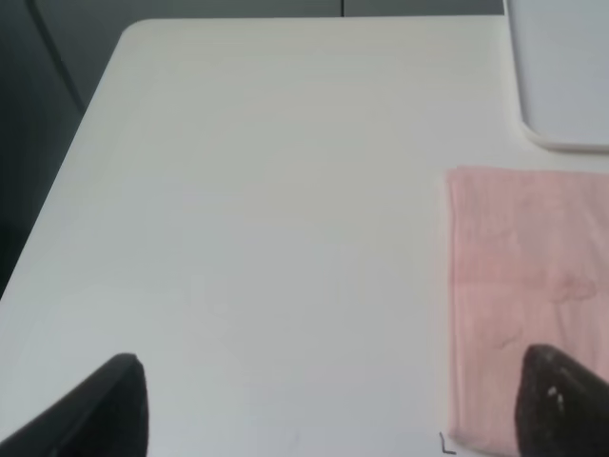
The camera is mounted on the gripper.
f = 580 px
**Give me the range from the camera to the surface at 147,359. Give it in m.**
Estimated at 0.399 metres.

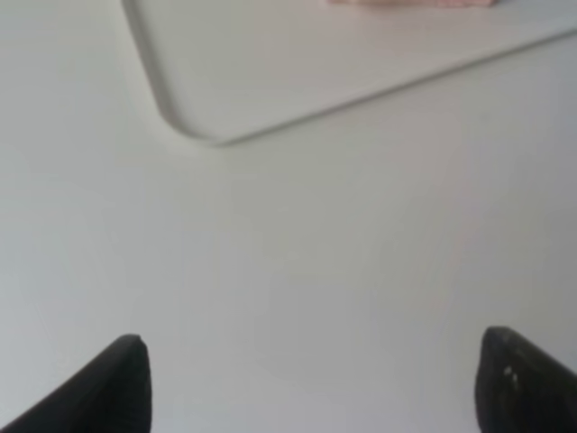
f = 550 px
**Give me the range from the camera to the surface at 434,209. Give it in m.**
Estimated at 0.345 metres.

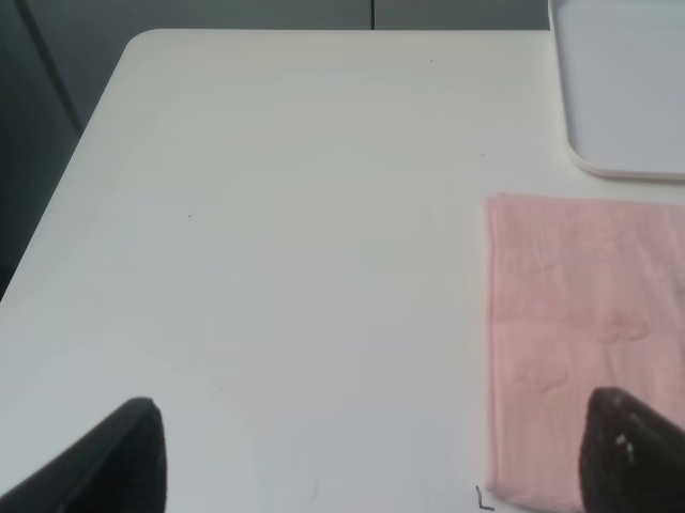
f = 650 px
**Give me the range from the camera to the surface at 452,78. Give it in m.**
Estimated at 0.606 metres.

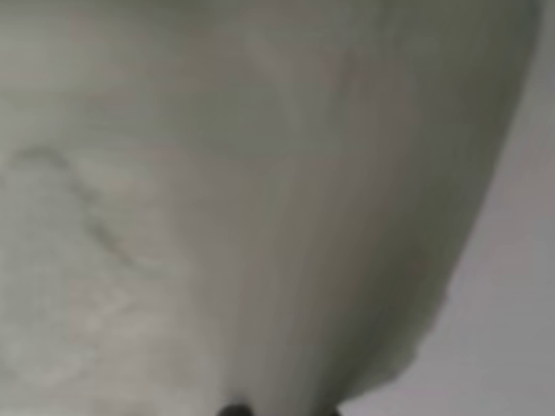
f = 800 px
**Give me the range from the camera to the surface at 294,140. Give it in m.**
Estimated at 0.142 metres.

